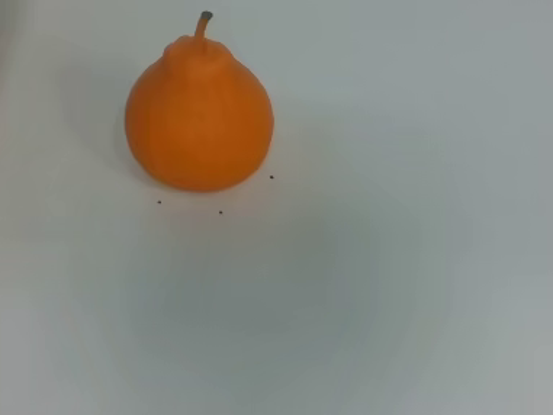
The scene depth at the spot at (169, 111) is 44.9 cm.
The scene depth at the spot at (231, 232) is 48.0 cm.
The scene depth at the spot at (208, 155) is 45.9 cm.
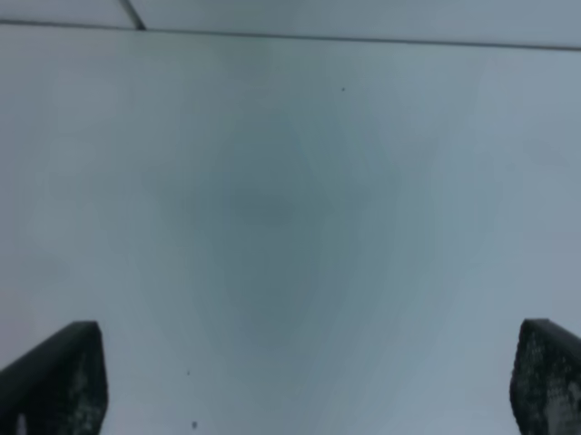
The scene depth at the spot at (475, 75) is 33.6 cm.
The scene depth at the spot at (249, 200) is 32.7 cm.
The scene depth at the spot at (546, 380) is 10.6 cm.
